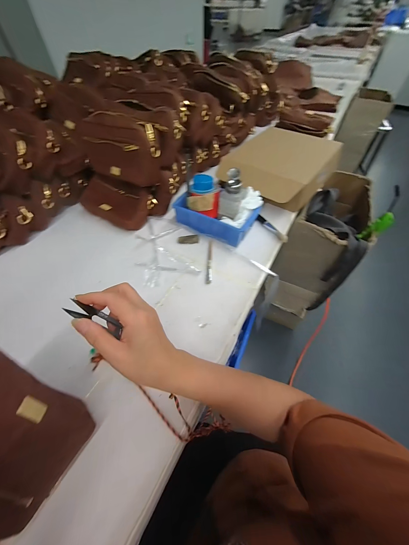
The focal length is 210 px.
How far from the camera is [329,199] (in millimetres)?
859

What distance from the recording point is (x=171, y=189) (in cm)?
54.1

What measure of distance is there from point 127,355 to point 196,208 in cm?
40.6

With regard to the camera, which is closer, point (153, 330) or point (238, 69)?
point (153, 330)

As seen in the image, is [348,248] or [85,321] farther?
[348,248]

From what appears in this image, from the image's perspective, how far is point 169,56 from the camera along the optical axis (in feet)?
4.599

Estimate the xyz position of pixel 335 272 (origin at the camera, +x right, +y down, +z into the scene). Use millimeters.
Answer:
(463, 2, 728)

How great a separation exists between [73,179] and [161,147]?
0.302 m

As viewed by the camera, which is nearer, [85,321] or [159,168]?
[85,321]

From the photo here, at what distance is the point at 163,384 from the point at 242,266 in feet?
1.029

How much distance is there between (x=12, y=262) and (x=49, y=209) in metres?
0.161

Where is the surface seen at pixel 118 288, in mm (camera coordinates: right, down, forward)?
(-104, 19, 250)

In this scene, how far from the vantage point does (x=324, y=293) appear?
0.814 metres

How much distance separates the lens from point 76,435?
0.832 ft

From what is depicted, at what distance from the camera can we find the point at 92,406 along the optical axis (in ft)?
1.001

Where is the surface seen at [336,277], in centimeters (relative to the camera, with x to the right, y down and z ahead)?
(47.3, 1.9, 73.8)

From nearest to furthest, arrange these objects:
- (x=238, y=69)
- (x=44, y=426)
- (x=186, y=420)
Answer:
(x=44, y=426)
(x=186, y=420)
(x=238, y=69)

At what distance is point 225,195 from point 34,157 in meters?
0.461

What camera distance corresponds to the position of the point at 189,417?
30.1 centimetres

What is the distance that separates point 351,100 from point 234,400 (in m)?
2.284

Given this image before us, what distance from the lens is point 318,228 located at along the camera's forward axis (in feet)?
2.113

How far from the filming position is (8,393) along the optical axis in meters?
0.202

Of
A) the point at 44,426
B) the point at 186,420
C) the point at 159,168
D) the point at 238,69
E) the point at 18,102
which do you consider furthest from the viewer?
the point at 238,69
